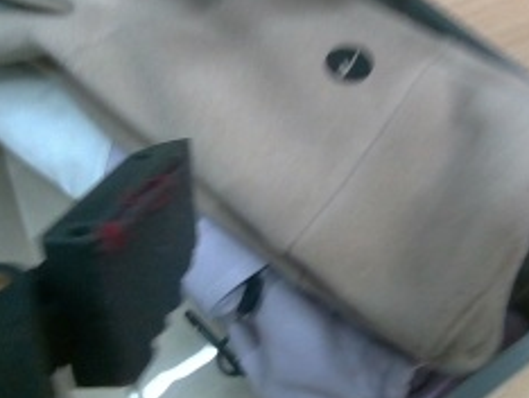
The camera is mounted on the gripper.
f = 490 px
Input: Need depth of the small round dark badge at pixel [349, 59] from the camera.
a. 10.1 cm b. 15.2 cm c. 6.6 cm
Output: b
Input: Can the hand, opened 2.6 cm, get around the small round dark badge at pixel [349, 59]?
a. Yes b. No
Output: a
